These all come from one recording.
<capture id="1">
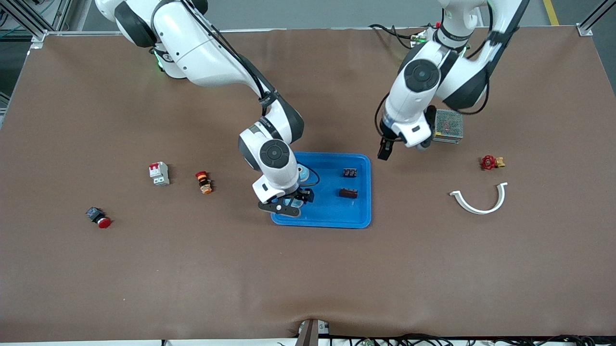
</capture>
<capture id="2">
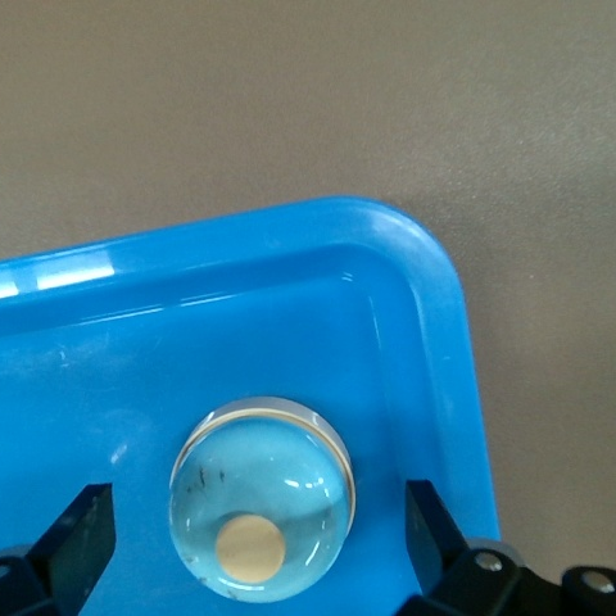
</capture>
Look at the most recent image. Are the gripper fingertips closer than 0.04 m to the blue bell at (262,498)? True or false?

True

